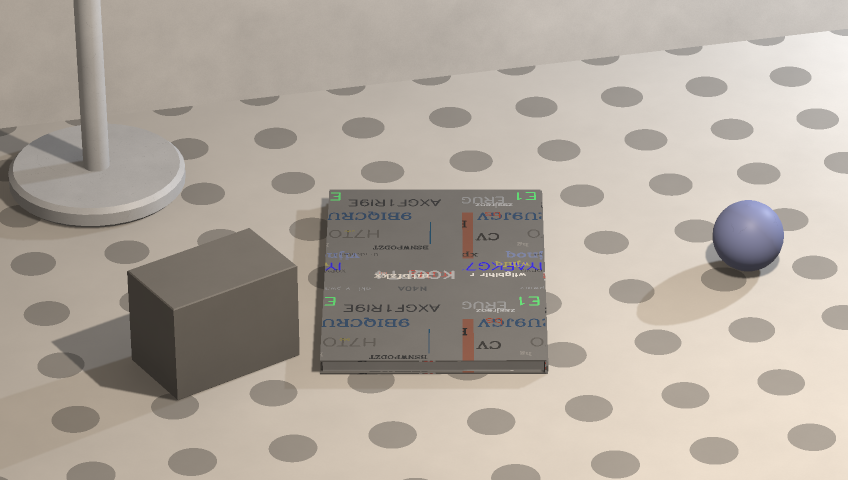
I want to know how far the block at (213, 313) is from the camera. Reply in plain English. The estimated depth of the block at (213, 313) from the camera is 219cm.
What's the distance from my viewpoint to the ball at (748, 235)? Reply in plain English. From the lens, the ball at (748, 235) is about 229cm away.
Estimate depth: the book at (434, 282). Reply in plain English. In this image, the depth of the book at (434, 282) is roughly 230cm.
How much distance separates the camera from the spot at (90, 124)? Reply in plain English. Measured from the camera, the spot at (90, 124) is 238cm away.
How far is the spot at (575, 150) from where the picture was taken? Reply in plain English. Relative to the camera, the spot at (575, 150) sits at a depth of 245cm.
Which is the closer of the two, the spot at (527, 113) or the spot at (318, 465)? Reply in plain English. Looking at the spot at (527, 113) and the spot at (318, 465), the camera sits closer to the spot at (318, 465).
